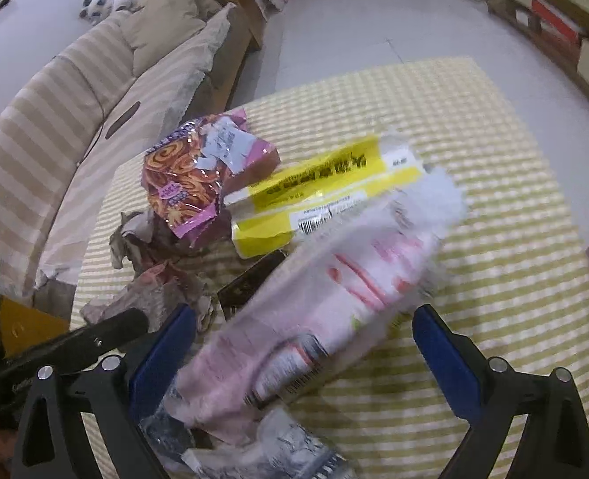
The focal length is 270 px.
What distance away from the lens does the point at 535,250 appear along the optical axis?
12.0 centimetres

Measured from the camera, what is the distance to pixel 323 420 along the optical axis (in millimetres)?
133

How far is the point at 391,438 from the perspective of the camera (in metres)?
0.114

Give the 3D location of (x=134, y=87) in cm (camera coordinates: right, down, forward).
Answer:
(-75.4, -69.8, 95.5)

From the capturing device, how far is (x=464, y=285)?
134mm

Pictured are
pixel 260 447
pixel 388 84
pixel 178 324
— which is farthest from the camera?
pixel 388 84

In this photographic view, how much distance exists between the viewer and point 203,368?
11.2 centimetres

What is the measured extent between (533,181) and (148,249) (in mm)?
286

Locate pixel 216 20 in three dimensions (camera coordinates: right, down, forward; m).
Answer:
(-0.409, -1.097, 0.992)

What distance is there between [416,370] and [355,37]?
5.144 feet

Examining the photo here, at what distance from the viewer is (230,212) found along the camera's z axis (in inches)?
6.38

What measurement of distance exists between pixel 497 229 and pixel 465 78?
171 millimetres

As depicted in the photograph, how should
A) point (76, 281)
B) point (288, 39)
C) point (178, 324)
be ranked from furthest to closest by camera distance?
point (288, 39)
point (76, 281)
point (178, 324)

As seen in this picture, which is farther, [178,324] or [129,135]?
[129,135]

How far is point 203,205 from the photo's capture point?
0.168 m

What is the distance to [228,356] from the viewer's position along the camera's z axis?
0.111m

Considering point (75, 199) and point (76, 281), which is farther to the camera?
point (75, 199)

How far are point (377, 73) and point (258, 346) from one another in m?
0.277

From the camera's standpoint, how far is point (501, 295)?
0.122m

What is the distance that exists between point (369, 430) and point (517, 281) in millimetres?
123

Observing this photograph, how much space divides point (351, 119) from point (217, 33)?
1.139 metres

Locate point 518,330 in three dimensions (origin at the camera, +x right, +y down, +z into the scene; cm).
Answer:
(12.7, 5.3, 10.9)

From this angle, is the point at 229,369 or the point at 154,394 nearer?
the point at 154,394
